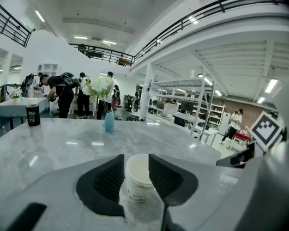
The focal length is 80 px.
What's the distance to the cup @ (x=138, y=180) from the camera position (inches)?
4.4

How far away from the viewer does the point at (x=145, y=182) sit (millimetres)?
110

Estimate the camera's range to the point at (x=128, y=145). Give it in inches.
14.3

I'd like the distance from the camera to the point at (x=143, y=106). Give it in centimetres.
318.2

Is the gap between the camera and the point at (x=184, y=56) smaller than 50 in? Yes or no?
no

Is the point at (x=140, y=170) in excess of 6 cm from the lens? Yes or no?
yes

